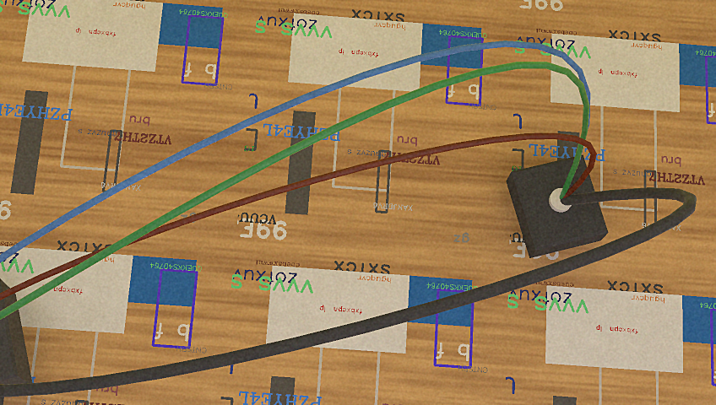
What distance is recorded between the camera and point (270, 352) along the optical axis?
0.639 metres

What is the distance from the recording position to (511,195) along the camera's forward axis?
0.864m

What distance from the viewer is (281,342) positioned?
25.16 inches

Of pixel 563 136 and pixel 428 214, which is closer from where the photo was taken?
pixel 563 136

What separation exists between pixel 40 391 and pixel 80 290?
162 millimetres

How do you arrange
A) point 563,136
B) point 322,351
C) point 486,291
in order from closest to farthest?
point 486,291 < point 563,136 < point 322,351

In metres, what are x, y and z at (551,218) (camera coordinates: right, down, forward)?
(0.133, 0.011, 0.838)

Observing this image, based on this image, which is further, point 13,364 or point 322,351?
point 322,351

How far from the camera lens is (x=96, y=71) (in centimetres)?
87.9

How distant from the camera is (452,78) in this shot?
0.596 metres

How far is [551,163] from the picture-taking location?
2.788 ft

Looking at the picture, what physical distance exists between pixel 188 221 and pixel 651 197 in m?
0.286

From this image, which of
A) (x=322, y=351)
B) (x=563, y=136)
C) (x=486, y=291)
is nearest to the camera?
(x=486, y=291)

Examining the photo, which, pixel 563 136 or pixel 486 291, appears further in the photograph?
pixel 563 136

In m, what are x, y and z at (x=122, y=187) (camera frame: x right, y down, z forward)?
(-0.117, -0.007, 0.608)

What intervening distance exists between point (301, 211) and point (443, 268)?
4.25 inches

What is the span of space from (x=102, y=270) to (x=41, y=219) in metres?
0.057

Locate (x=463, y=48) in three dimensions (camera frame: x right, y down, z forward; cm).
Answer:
(5.7, -8.3, 65.8)

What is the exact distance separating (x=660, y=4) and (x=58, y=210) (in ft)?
1.537

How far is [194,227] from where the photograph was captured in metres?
0.851

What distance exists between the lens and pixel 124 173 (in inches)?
33.82

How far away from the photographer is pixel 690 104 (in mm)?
895

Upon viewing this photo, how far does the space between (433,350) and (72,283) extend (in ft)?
0.827
